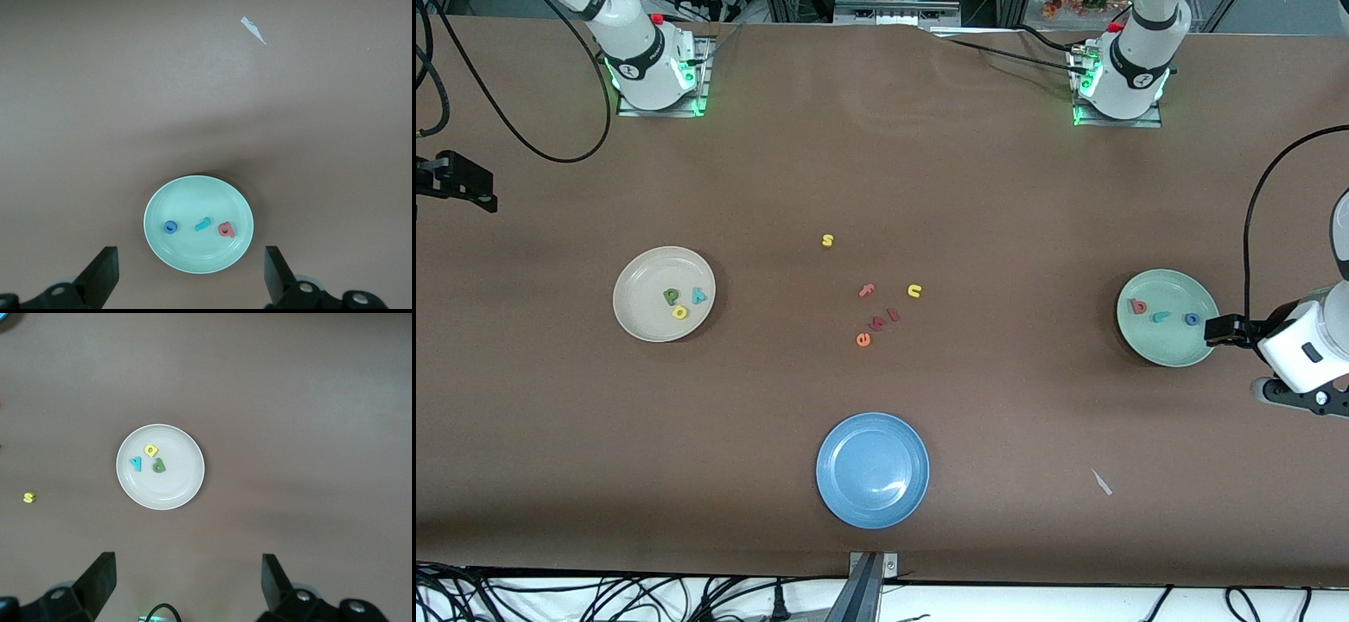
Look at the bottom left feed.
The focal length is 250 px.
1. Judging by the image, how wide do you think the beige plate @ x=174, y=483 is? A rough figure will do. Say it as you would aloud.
Twenty centimetres
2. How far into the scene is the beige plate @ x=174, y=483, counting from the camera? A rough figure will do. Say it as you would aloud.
Fifty-nine centimetres
